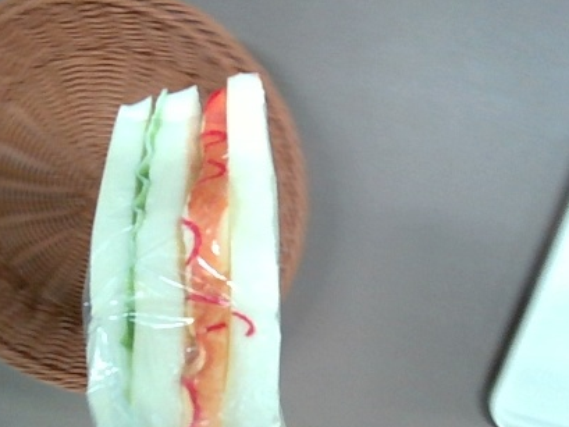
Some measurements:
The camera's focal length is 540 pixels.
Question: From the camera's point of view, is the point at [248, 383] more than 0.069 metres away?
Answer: yes

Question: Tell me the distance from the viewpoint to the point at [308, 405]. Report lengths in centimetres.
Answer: 45.6 centimetres

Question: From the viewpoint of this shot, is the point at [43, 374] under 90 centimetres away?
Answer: yes

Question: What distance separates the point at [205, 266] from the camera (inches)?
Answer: 5.1 inches

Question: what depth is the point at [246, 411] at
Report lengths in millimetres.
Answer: 115 millimetres

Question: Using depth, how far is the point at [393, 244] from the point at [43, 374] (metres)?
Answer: 0.288 metres

